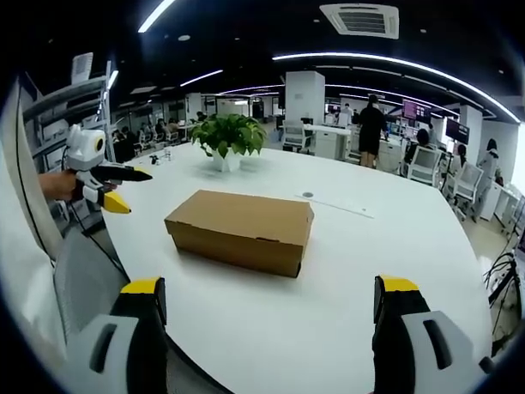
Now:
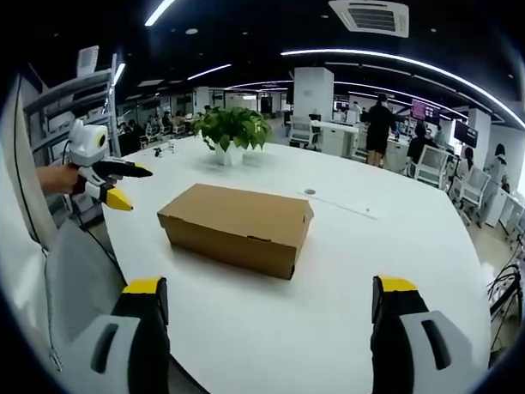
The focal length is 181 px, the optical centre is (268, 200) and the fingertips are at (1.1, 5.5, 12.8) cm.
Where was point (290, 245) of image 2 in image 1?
[298, 244]
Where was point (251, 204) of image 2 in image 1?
[256, 208]
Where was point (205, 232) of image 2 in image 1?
[212, 235]
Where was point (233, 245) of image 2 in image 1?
[241, 247]
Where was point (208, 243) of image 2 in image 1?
[215, 246]
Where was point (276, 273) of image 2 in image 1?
[284, 272]
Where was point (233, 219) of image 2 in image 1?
[240, 222]
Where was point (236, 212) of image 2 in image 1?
[242, 216]
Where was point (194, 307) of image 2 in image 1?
[204, 309]
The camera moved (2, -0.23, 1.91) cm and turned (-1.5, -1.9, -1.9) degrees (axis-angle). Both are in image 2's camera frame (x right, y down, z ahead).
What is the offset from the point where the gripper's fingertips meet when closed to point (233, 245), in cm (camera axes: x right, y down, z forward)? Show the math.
In image 1: (241, 247)
Lens distortion: small
Corrected for the turn = (241, 247) rotated by (1.5, 1.9, 1.9) degrees = (246, 241)
Parallax in x = 246 − 233 = 13 px
Pixels from centre = 246 − 268 = -22 px
Depth = (focal length × move right − pixels from centre × move ahead) / parallax = (181 × 2 − (-22) × 1.91) / 13 = (362 − (-42.02)) / 13 = 404.02 / 13 = 31.1 cm
Right of the camera ≈ -6.2 cm
Down from the camera ≈ 8.0 cm
Offset = (right, down, depth) − fingertips = (-6.2, 8.0, 31.1) − (1.1, 5.5, 12.8) = (-7.3, 2.5, 18.3) cm
Between the fingers? no
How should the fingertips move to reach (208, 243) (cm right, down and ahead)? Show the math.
In image 1: (215, 246)
Lens distortion: too large to triangulate
Depth ≈ 32.7 cm
Right of the camera ≈ -11.6 cm
Down from the camera ≈ 8.3 cm
Offset = (right, down, depth) − fingertips = (-11.6, 8.3, 32.7) − (1.1, 5.5, 12.8) = (-12.7, 2.8, 19.9) cm
Between the fingers? no
